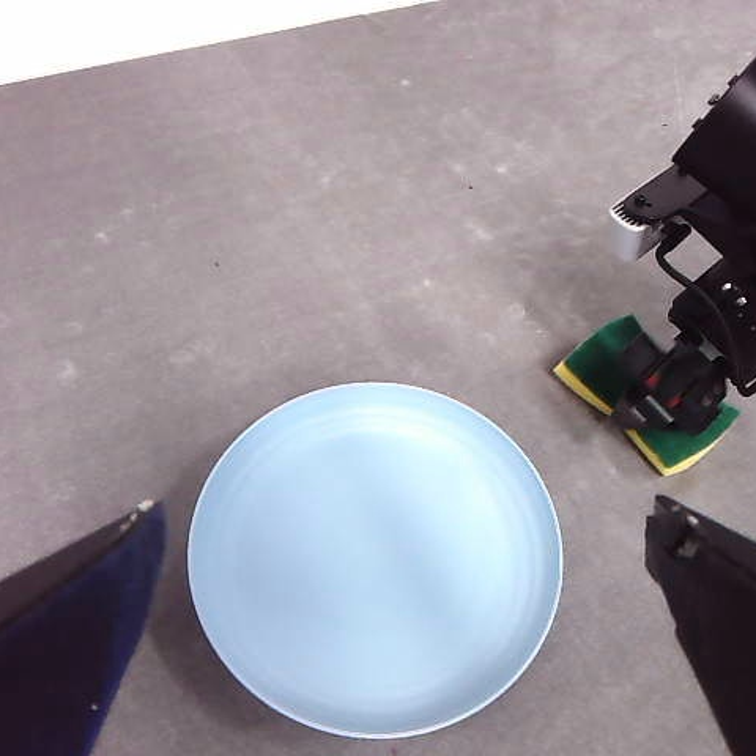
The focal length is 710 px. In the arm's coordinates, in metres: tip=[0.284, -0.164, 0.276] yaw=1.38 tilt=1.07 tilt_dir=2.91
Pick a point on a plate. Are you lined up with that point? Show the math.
Plate: at (377, 558)
Spot straight below the gripper: below the picture
Error right in the picture ≈ 0.001 m
Error up in the picture ≈ 0.116 m
Picture right, in the arm's axes = (cos(yaw), sin(yaw)) = (cos(1.38), sin(1.38)) = (0.190, 0.982)
Picture up, in the arm's axes = (-sin(yaw), cos(yaw)) = (-0.982, 0.190)
Move = error right × picture right + error up × picture up = 0.001 × (0.190, 0.982) + 0.116 × (-0.982, 0.190) = (-0.114, 0.023) m
Goal = tip + move = (0.284, -0.164) + (-0.114, 0.023) = (0.170, -0.141) m
Distance to move = √((-0.114)² + 0.023²) = 0.116 m
Lined up (within 0.02 m)? 0.116 ≥ 0.02, so no
